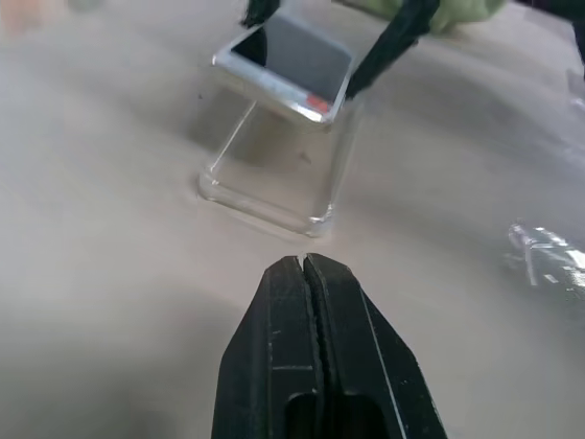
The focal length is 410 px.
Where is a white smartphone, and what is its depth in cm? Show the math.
Location: (283, 65)
Opposite edges: (235, 39), (344, 94)
Apparent size = sqrt((344 - 235)^2 + (94 - 39)^2) = 122 px
Real size ≈ 5.4 cm
Distance from the camera = focal length * real size / apparent size = 410 * 5.4 / 122 = 18.1 cm
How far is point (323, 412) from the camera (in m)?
0.060
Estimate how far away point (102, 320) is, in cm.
12.3
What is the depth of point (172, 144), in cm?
18.7
